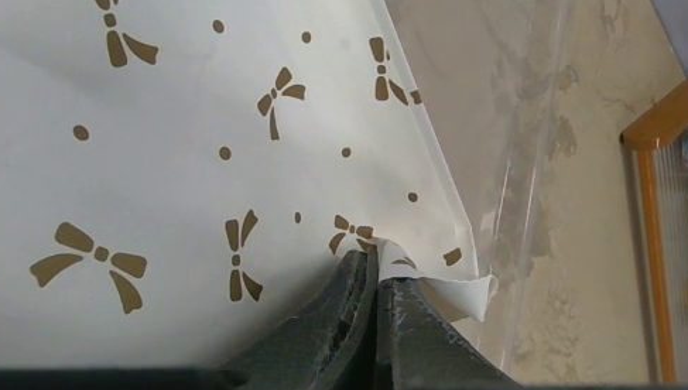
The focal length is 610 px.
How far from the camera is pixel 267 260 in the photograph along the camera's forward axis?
0.15 metres

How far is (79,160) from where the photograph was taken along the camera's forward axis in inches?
5.56

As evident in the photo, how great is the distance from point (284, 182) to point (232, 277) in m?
0.03

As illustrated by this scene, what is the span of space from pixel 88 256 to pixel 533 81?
360 millimetres

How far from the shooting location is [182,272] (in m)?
0.15

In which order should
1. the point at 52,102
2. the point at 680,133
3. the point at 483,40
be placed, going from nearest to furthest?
the point at 52,102 → the point at 483,40 → the point at 680,133

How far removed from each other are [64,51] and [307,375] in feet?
0.33

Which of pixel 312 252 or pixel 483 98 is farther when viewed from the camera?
pixel 483 98

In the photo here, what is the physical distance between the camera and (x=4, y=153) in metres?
0.14

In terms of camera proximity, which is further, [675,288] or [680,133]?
[675,288]

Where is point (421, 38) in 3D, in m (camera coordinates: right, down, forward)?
(0.047, -0.093, 0.354)

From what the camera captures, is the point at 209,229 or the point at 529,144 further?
the point at 529,144

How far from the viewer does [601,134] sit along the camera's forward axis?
499mm

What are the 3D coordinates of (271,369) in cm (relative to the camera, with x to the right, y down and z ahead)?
(-0.9, 2.2, 8.0)

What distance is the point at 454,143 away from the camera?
383 mm

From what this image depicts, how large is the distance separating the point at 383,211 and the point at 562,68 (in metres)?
0.36

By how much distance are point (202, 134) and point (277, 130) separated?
0.68 inches

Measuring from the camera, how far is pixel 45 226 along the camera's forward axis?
0.456ft

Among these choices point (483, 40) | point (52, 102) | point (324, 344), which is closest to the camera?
point (324, 344)

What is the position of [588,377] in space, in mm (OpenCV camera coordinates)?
(218, 163, 529)

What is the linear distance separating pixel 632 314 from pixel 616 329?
0.03 m

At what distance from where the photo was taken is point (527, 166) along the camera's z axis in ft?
1.43

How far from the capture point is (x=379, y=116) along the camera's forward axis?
149 mm
